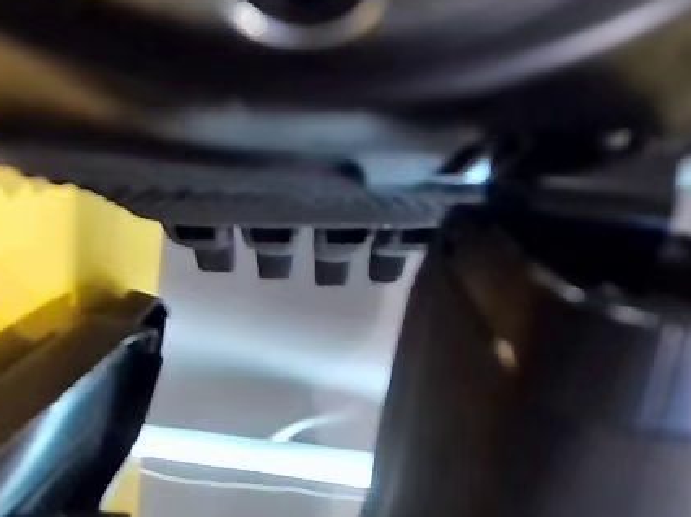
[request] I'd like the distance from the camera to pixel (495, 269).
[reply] Approximately 50 millimetres
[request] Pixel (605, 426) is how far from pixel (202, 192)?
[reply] Approximately 52 millimetres
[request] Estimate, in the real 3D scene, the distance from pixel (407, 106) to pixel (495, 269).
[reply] Approximately 18 millimetres
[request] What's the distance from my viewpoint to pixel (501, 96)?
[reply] Approximately 49 millimetres
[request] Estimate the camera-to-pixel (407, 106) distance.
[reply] Approximately 48 millimetres
